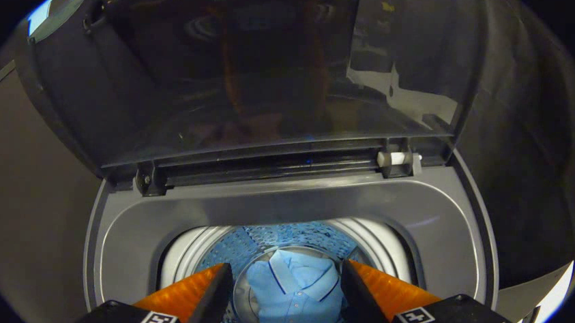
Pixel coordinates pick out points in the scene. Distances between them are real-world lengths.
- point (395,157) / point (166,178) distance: 22 cm
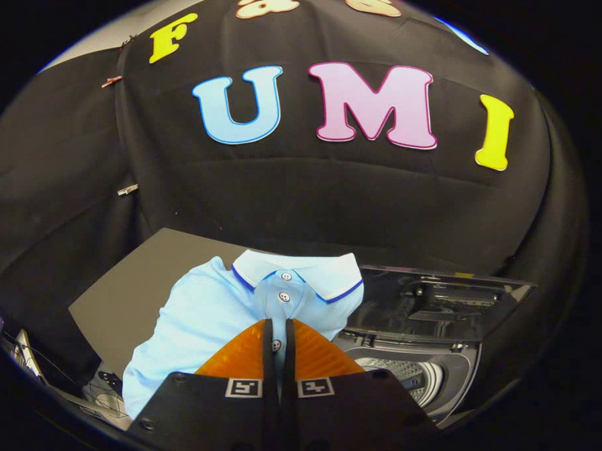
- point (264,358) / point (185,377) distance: 4 cm
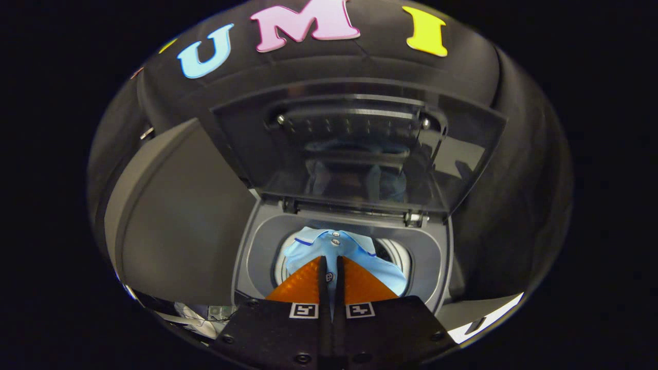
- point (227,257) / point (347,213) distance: 27 cm
